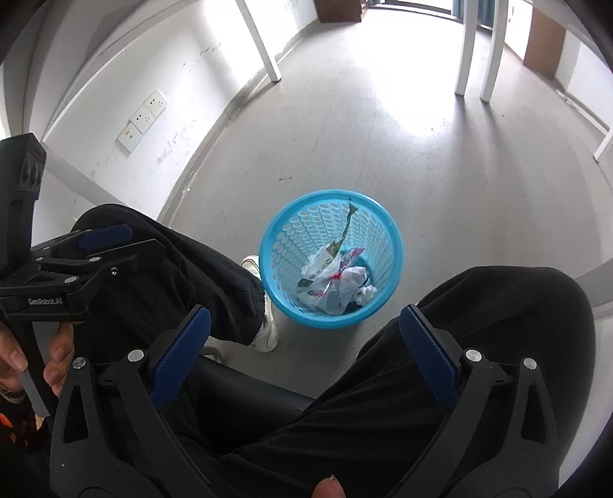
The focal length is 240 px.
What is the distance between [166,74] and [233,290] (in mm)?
915

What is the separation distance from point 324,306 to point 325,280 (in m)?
0.068

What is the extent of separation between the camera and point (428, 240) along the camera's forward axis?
655mm

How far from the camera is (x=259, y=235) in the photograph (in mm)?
798

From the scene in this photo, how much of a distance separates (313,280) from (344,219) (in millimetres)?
161

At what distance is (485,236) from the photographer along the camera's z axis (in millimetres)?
609

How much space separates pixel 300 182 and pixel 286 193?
64 millimetres

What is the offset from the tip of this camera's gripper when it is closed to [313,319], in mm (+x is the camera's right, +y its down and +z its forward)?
(13, 94, 276)

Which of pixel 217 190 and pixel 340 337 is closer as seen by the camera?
pixel 340 337

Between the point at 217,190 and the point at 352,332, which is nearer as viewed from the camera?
the point at 352,332

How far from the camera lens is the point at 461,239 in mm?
628

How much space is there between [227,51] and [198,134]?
0.500m

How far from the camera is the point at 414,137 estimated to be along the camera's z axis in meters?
0.787

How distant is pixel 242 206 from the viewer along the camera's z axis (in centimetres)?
85.6

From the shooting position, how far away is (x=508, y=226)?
593 millimetres

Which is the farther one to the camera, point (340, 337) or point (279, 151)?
point (279, 151)

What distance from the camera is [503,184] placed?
2.104 feet

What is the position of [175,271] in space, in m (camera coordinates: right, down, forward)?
(-0.177, 0.036, 0.286)

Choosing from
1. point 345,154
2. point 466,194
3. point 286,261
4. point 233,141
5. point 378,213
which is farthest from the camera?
point 233,141

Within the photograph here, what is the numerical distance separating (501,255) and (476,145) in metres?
0.463

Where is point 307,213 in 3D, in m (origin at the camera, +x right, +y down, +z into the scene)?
(0.004, -0.071, 0.530)

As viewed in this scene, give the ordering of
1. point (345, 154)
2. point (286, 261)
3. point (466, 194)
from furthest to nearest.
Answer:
point (345, 154) → point (466, 194) → point (286, 261)

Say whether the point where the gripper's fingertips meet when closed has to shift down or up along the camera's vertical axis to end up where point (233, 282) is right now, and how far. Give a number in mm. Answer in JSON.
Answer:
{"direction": "down", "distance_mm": 40}

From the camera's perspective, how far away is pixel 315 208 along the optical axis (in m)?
0.522

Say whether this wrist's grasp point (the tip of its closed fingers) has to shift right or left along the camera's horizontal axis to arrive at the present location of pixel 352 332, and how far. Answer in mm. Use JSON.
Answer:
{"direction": "right", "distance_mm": 127}

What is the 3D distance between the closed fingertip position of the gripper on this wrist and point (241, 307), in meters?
0.384

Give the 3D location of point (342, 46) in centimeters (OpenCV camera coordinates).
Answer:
(24.0, -131.8, 114.8)
